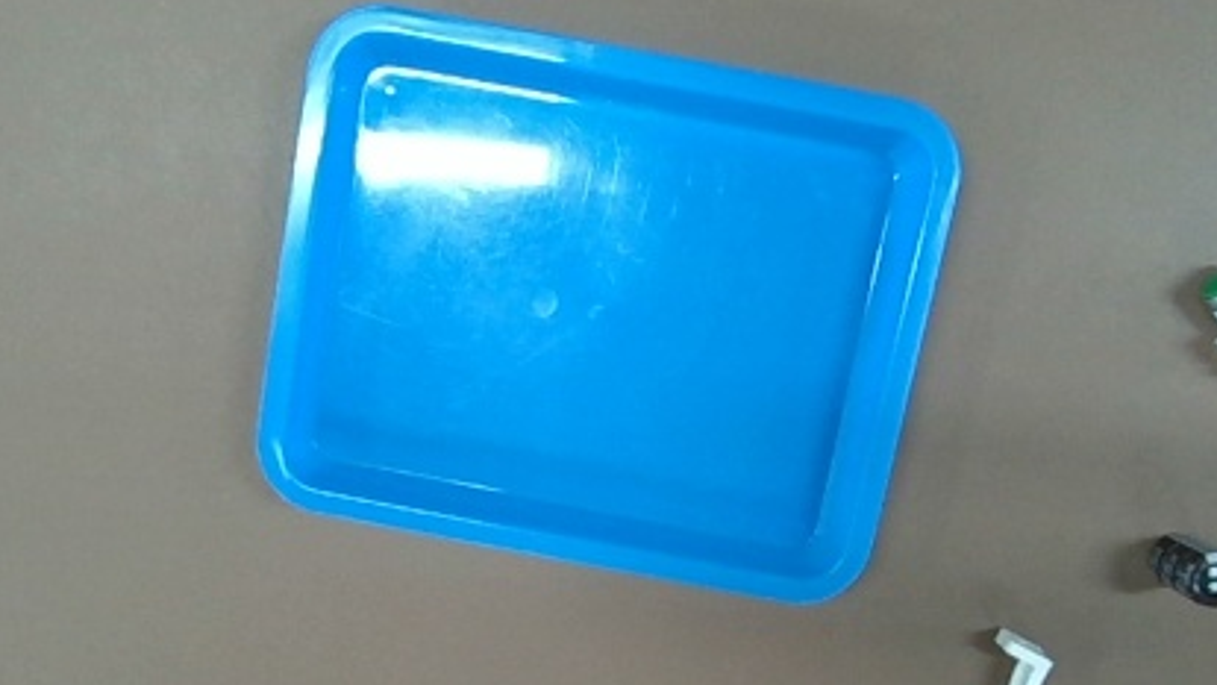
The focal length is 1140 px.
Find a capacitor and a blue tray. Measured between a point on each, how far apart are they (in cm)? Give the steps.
Capacitor: at (1183, 560), depth ≈ 59.1 cm
Blue tray: at (604, 301), depth ≈ 61.6 cm
Offset in the image plane ≈ 33.1 cm
Depth offset = 61.6 - 59.1 = 2.5 cm
Distance = √(offset in the image plane² + depth offset²) = √(33.1² + 2.5²) = 33.2 cm
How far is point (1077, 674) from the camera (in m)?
0.640
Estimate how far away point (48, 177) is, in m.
0.619
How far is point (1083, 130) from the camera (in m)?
0.586
